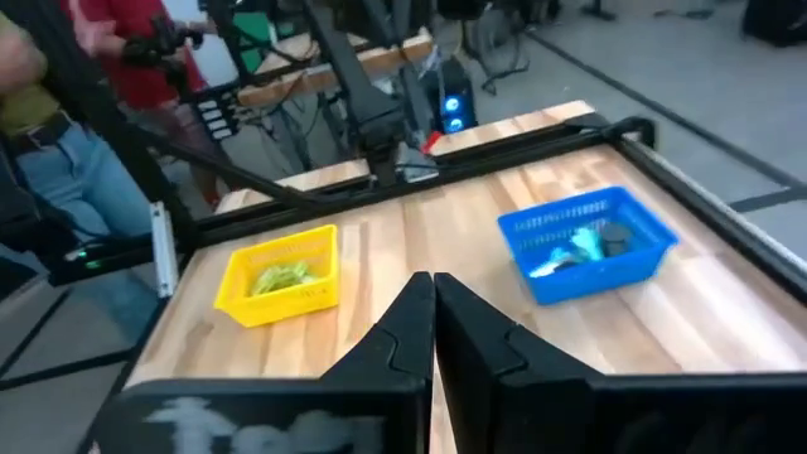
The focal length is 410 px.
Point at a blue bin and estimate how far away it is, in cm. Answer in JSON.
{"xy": [539, 227], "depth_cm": 50.5}
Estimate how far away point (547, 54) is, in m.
3.740
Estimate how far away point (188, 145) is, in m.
0.629
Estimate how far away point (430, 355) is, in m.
0.066
